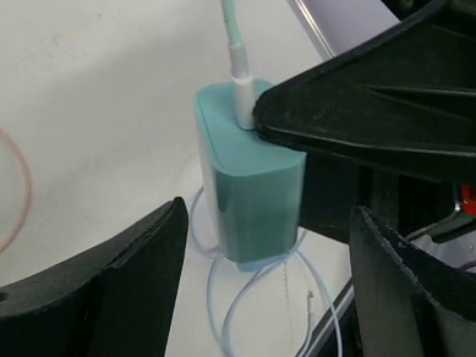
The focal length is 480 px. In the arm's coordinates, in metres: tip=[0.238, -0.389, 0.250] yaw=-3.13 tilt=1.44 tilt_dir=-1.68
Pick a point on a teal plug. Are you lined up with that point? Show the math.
Teal plug: at (253, 177)
Going straight down, the gripper lands at: (266, 214)
Gap right in the image ≈ -0.017 m
Gap up in the image ≈ 0.000 m
Image right, in the arm's axes = (cos(yaw), sin(yaw)) = (cos(-3.13), sin(-3.13)) = (-1.000, -0.012)
Image up, in the arm's axes = (-sin(yaw), cos(yaw)) = (0.012, -1.000)
Move = gap right × image right + gap up × image up = -0.017 × (-1.000, -0.012) + 0.000 × (0.012, -1.000) = (0.017, 0.000) m
New position = tip + move = (0.238, -0.389) + (0.017, 0.000) = (0.255, -0.389) m
Length of the move = √(0.017² + 0.000²) = 0.017 m
Lined up (within 0.02 m)? 0.017 < 0.02, so yes
